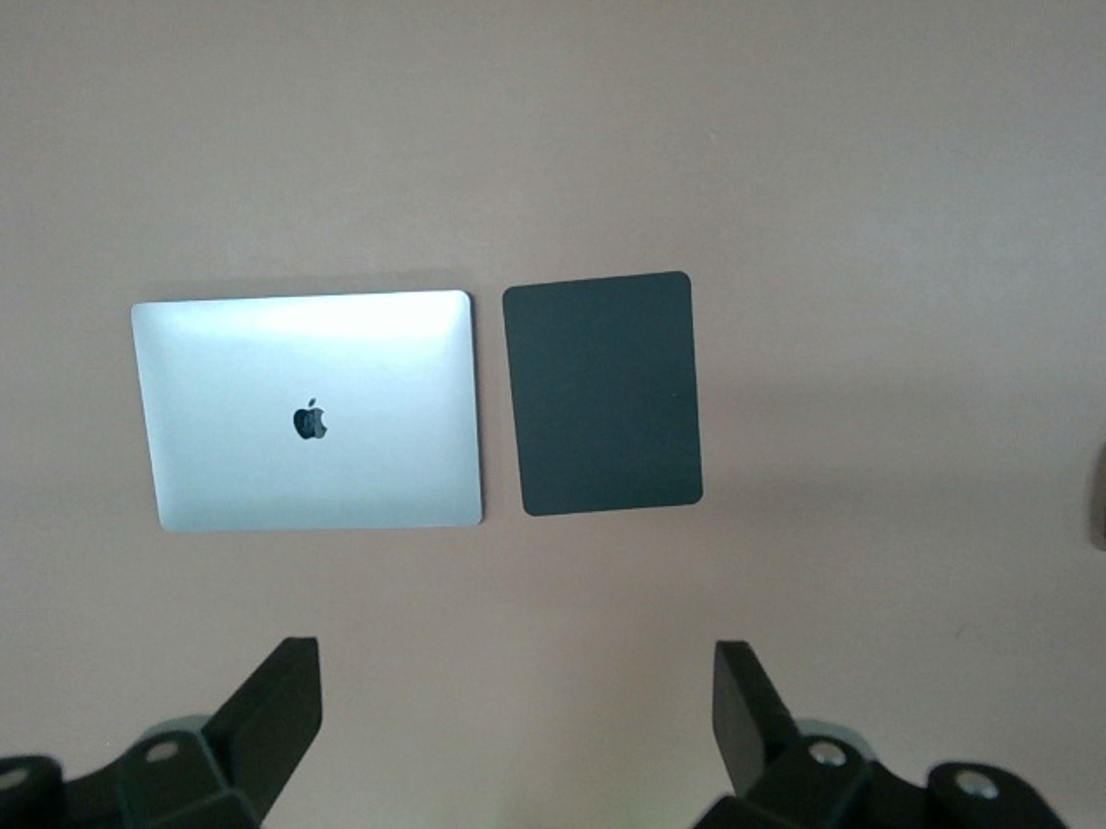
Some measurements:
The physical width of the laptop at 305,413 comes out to 210 millimeters.
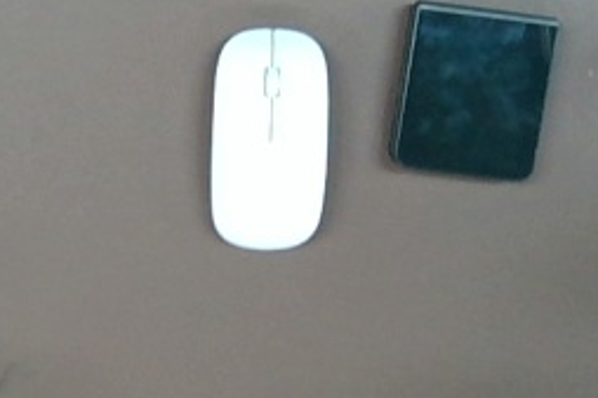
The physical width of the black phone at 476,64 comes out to 71 millimeters.
